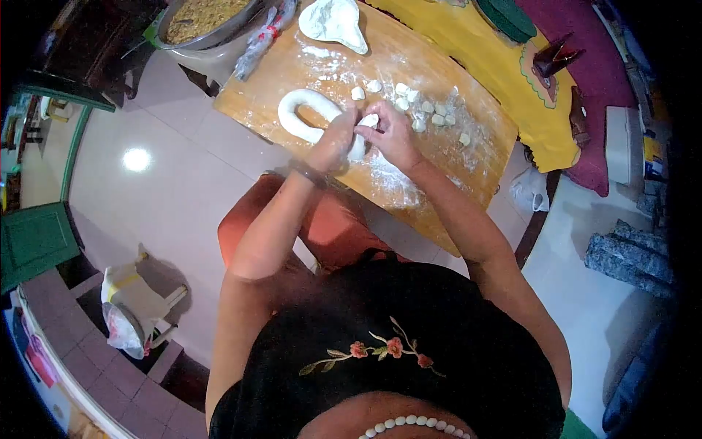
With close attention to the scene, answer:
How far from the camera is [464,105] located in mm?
450

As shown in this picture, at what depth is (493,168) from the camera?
48.8 centimetres

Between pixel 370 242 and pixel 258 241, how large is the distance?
0.24 meters

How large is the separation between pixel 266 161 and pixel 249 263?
64.4 centimetres

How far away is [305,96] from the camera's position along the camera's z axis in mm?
396

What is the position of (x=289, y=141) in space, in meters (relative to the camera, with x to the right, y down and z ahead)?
(-0.099, -0.156, 0.431)

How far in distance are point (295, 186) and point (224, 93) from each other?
30.1 centimetres

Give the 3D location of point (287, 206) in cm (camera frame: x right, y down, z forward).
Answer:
(-7.4, -1.8, 32.3)

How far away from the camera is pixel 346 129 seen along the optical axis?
0.32m

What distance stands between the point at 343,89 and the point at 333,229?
29.4 centimetres

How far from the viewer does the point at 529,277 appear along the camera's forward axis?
896 mm

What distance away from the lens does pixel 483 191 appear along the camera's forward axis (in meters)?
0.49

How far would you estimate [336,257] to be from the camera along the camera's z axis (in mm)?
431

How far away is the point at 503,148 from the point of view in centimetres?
48.6

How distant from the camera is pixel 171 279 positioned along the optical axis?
2.781ft

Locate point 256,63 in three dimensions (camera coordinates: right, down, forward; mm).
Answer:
(-177, -337, 382)
